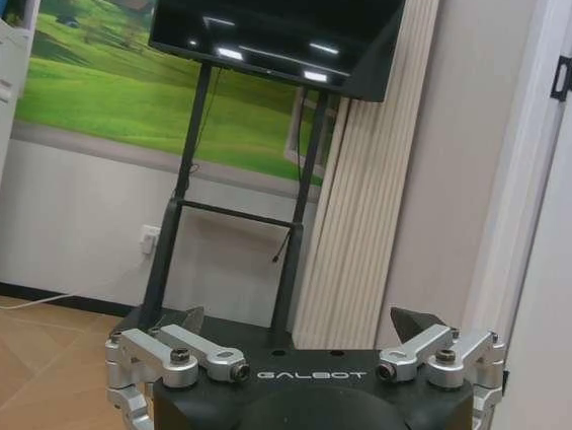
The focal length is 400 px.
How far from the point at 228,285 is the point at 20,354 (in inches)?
33.15

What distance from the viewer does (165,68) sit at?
68.80 inches

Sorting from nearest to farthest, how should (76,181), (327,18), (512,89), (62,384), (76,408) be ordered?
(76,408), (62,384), (512,89), (327,18), (76,181)

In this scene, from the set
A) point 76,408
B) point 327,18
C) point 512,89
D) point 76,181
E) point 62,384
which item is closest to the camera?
point 76,408

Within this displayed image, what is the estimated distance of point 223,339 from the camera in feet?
5.030

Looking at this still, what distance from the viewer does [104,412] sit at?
103.2cm

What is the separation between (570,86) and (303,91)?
101.4cm

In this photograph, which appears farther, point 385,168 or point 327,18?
point 385,168

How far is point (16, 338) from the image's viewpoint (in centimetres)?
133.9

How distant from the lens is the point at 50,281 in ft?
5.654

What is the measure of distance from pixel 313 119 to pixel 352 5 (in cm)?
48.7

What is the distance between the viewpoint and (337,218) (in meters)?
1.733

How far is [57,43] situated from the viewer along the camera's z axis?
5.527 feet

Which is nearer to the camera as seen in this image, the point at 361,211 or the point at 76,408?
the point at 76,408

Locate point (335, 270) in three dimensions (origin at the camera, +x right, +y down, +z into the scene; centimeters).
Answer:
(21.6, 24.2, 173.7)

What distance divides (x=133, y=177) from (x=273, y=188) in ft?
2.068

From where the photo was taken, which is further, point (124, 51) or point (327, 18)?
point (124, 51)

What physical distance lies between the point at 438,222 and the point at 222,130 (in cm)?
100.2

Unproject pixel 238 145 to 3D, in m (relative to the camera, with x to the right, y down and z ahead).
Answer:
(-0.217, -0.314, 1.805)

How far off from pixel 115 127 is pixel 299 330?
120.0cm

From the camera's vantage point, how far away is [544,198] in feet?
3.869

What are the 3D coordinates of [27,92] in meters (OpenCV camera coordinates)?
(-1.105, -0.523, 1.672)

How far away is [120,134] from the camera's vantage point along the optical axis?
173.5 cm
